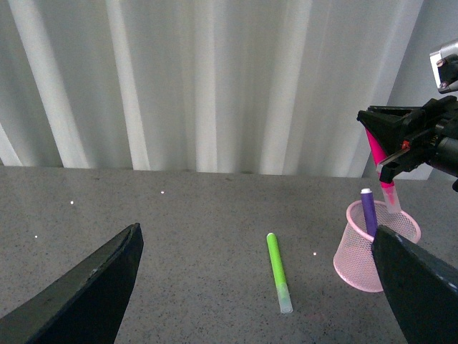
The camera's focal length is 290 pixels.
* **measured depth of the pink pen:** 0.352 metres
